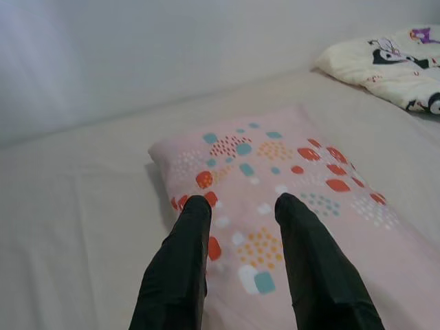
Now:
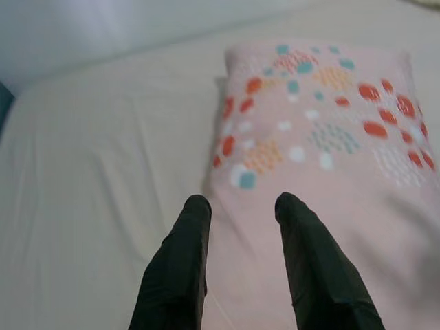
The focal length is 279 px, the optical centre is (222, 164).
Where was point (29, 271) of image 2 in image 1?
out of view
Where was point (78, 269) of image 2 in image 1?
out of view
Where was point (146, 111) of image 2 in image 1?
[86, 195]
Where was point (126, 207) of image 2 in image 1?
[53, 318]
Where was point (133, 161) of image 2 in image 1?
[67, 256]
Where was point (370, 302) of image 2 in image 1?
on the gripper
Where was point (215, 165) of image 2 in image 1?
hidden
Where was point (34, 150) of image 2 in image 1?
out of view
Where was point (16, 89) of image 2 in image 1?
out of view
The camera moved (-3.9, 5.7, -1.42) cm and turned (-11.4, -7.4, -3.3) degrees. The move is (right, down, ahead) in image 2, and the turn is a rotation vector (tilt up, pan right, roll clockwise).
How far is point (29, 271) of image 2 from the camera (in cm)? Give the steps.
Match in image 1: out of view, so can't triangulate
Estimated depth ≈ 48.6 cm
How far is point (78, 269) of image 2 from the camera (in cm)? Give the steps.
Match in image 1: out of view, so can't triangulate
Estimated depth ≈ 47.5 cm
